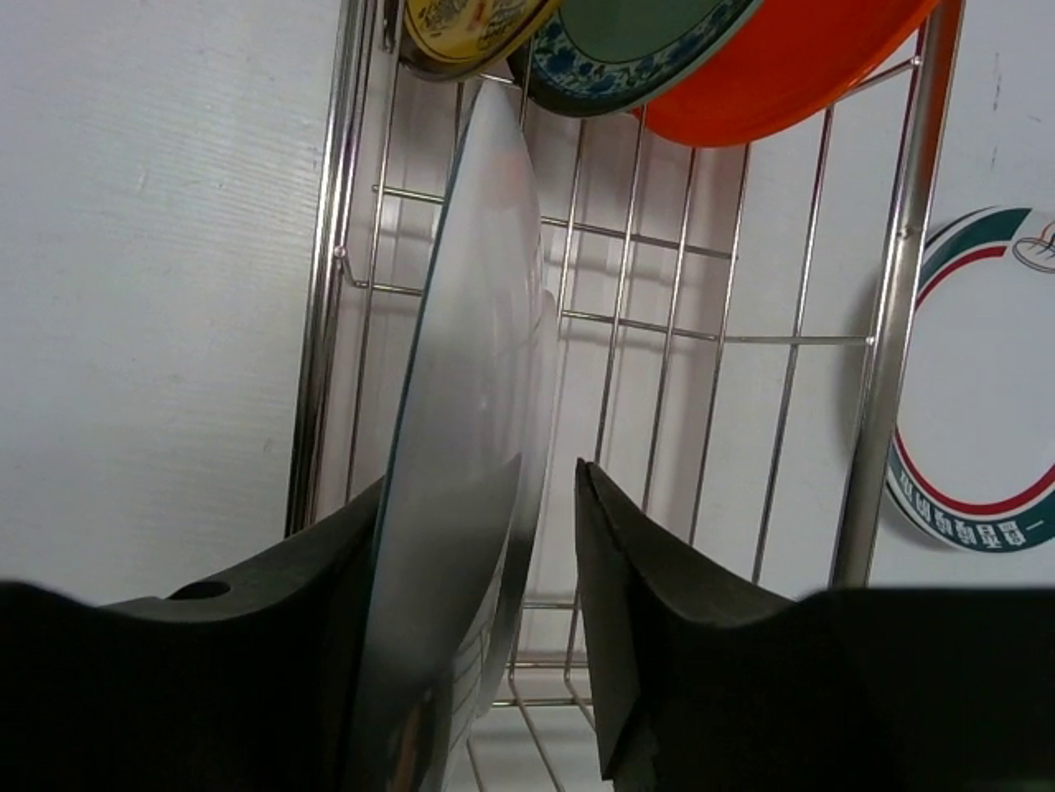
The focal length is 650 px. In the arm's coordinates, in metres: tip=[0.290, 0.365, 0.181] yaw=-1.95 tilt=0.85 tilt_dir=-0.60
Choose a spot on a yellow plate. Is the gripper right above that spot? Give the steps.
Yellow plate: pixel (459, 37)
Spot straight below the gripper: (433, 417)
Error right in the image ~ 0.001 m
Error up in the image ~ 0.139 m
Image right, in the arm's axes = (cos(yaw), sin(yaw)) = (cos(-1.95), sin(-1.95)) = (-0.370, -0.929)
Image up, in the arm's axes = (-sin(yaw), cos(yaw)) = (0.929, -0.370)
Move = error right * image right + error up * image up = 0.001 * (-0.370, -0.929) + 0.139 * (0.929, -0.370) = (0.129, -0.052) m
New position = tip + move = (0.290, 0.365) + (0.129, -0.052) = (0.419, 0.313) m
Length of the move = sqrt(0.129**2 + (-0.052)**2) = 0.139 m
Lined up (within 0.02 m)? 0.139 >= 0.02, so no
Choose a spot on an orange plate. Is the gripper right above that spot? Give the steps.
Orange plate: pixel (800, 53)
Spot straight below the gripper: (433, 417)
Error right in the image ~ 0.103 m
Error up in the image ~ 0.123 m
Image right, in the arm's axes = (cos(yaw), sin(yaw)) = (cos(-1.95), sin(-1.95)) = (-0.370, -0.929)
Image up, in the arm's axes = (-sin(yaw), cos(yaw)) = (0.929, -0.370)
Move = error right * image right + error up * image up = 0.103 * (-0.370, -0.929) + 0.123 * (0.929, -0.370) = (0.076, -0.141) m
New position = tip + move = (0.290, 0.365) + (0.076, -0.141) = (0.366, 0.224) m
Length of the move = sqrt(0.076**2 + (-0.141)**2) = 0.160 m
Lined up (within 0.02 m)? 0.160 >= 0.02, so no
